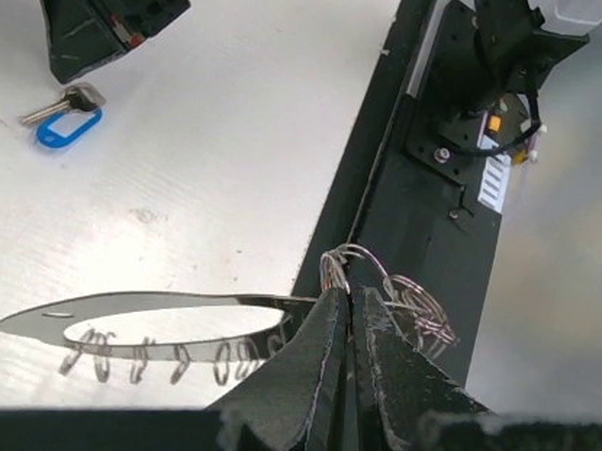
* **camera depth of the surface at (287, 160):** 19.3in.
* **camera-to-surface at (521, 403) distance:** 20.2in.
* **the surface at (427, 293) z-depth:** 19.6in.
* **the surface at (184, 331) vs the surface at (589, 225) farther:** The surface at (589, 225).
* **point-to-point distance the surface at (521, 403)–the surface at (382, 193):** 8.4in.
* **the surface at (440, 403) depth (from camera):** 3.1in.
